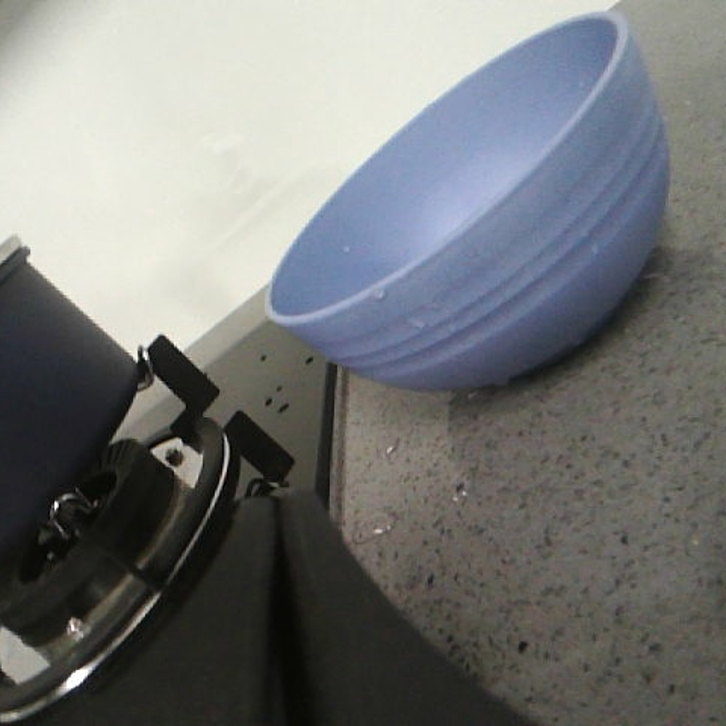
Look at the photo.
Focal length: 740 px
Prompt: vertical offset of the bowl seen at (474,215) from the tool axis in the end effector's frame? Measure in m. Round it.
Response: The up/down move of the end effector in its own frame that lines it up with the bowl seen at (474,215) is 0.04 meters up.

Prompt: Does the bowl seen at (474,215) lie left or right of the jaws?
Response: Looks like right.

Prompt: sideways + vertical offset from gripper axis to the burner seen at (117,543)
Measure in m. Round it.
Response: You'd move 0.07 meters to the left and 0.12 meters down.

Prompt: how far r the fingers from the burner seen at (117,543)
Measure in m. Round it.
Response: I'd put it at 0.23 meters.

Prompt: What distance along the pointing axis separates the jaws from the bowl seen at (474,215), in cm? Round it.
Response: Approx. 9 centimeters.

